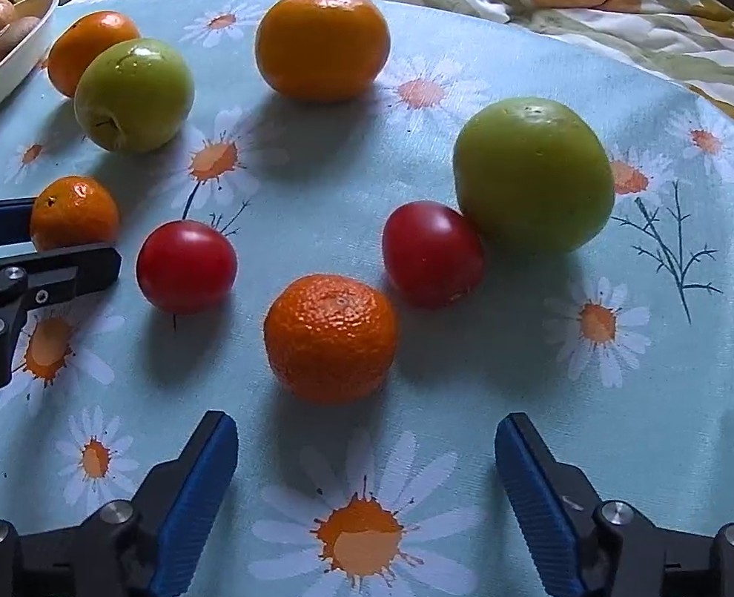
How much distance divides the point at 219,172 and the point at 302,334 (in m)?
0.100

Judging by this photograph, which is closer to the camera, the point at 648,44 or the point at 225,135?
the point at 225,135

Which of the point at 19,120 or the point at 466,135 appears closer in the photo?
the point at 466,135

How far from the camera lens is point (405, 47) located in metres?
0.212

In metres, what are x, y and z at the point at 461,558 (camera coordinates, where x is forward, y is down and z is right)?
(0.109, 0.072, 0.026)

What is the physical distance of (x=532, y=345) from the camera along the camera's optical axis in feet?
0.450

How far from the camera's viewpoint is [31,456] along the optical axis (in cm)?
12.5

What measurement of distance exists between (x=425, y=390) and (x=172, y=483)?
0.255ft

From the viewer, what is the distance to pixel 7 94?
22.6 cm

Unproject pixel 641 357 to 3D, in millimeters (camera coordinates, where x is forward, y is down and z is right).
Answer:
(132, 20, 92)

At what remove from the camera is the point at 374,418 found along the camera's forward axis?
130 mm

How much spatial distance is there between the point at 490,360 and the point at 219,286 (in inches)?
3.39

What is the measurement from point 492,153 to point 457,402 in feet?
0.241

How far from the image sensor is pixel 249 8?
0.245 metres

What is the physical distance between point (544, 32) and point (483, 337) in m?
0.612

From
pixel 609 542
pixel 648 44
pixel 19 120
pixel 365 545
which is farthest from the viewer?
pixel 648 44

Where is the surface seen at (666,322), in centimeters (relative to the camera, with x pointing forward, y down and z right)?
(13.7, 0.8, 10.7)

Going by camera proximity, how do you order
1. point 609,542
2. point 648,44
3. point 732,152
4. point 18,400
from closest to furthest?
point 609,542 < point 18,400 < point 732,152 < point 648,44

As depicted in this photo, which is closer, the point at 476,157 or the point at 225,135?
the point at 476,157

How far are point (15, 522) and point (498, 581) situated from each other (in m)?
0.164

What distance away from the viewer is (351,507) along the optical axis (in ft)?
0.387

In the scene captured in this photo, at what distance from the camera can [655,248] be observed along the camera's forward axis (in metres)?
0.151

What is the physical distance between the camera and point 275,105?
0.636 ft
